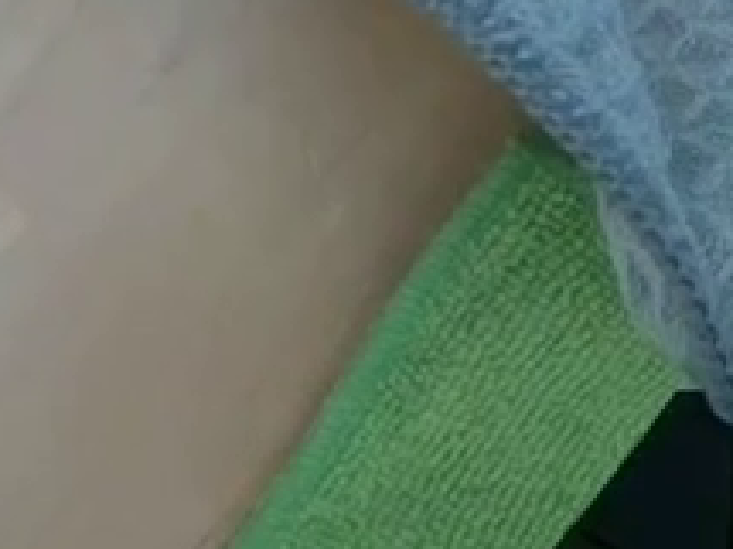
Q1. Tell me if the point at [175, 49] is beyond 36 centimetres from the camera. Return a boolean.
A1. False

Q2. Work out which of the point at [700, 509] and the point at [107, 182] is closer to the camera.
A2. The point at [700, 509]

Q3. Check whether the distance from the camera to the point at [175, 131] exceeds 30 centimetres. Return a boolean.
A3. False

